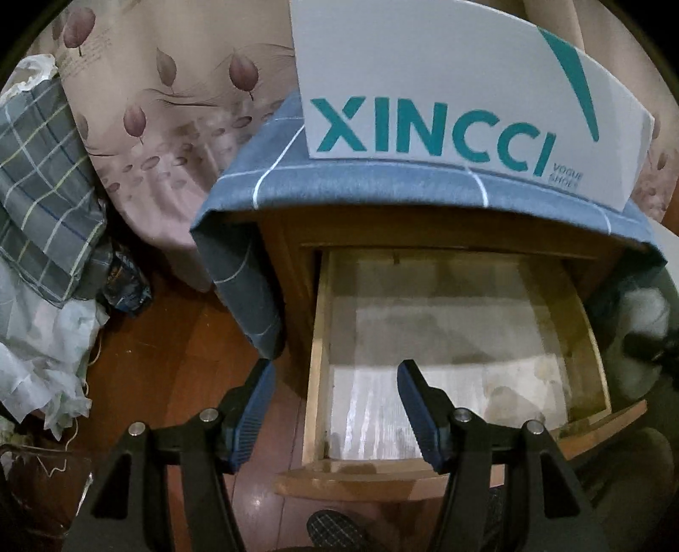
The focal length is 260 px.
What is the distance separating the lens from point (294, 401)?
0.52 meters

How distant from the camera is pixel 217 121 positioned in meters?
0.38

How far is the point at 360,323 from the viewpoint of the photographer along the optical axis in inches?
13.10

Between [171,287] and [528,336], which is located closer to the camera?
[528,336]

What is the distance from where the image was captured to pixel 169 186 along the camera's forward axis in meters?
0.46

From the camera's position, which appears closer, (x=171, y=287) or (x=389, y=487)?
(x=389, y=487)

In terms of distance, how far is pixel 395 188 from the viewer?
12.5cm

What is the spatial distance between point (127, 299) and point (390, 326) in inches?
31.76

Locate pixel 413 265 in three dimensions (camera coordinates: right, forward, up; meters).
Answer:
(0.119, 0.381, 0.042)

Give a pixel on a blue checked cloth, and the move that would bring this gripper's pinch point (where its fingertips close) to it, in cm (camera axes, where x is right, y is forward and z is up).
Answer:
[382, 187], offset (2.4, -0.5, 8.9)

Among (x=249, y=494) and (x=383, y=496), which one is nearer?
(x=383, y=496)

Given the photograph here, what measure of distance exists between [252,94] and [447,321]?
0.53 meters

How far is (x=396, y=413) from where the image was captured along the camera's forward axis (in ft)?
0.86

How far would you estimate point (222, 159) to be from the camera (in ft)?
1.47

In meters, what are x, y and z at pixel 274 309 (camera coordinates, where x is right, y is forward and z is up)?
(-0.076, 0.317, -0.021)

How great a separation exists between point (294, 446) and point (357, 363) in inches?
12.00

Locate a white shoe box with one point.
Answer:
[467, 85]

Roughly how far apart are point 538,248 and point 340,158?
205 millimetres

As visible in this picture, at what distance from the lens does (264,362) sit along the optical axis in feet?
0.35
